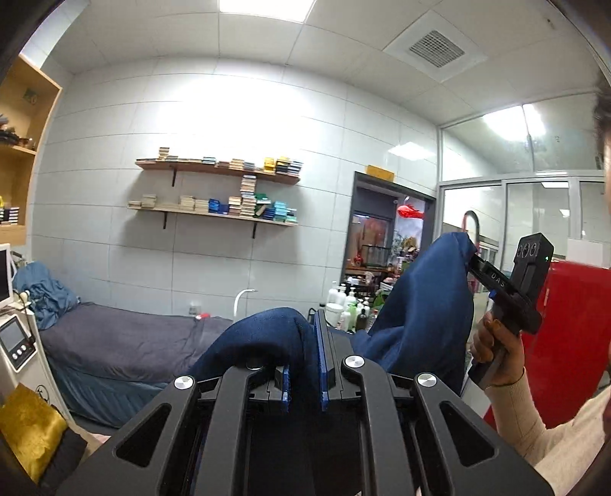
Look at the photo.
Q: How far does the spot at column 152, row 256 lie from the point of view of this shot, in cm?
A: Roughly 161.2 cm
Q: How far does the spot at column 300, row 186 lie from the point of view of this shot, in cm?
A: Roughly 189.7 cm
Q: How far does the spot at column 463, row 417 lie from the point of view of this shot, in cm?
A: Roughly 4.6 cm
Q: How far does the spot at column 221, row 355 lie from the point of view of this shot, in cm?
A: Roughly 8.6 cm
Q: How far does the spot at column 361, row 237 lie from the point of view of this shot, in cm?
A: Roughly 221.3 cm
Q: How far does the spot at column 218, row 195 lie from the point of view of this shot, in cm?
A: Roughly 172.4 cm
